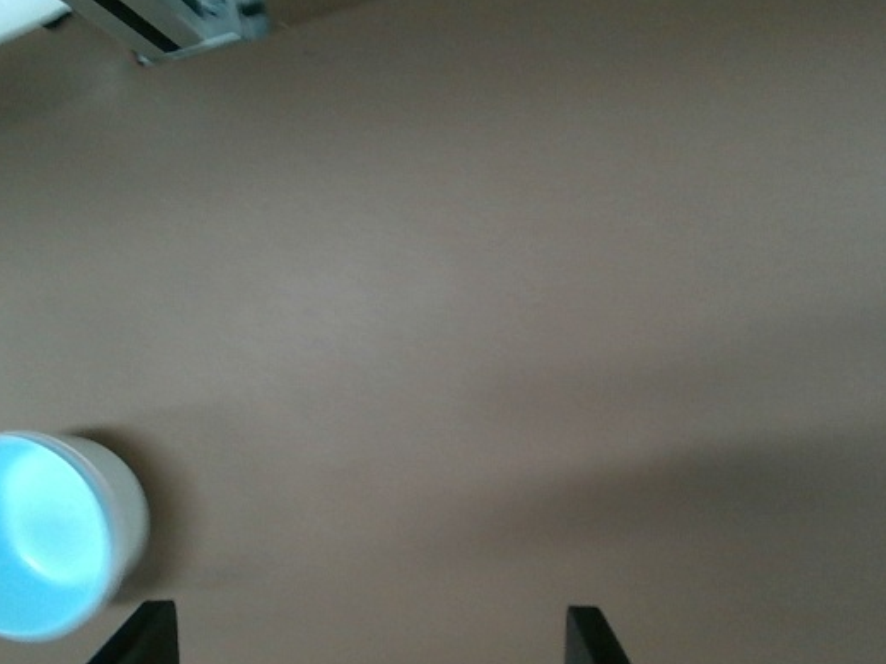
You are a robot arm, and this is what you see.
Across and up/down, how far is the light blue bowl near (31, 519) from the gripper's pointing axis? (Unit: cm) Left by 23.8 cm and down by 6.2 cm
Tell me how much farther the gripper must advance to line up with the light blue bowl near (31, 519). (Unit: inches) About 10.1 in
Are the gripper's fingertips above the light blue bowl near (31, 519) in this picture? No
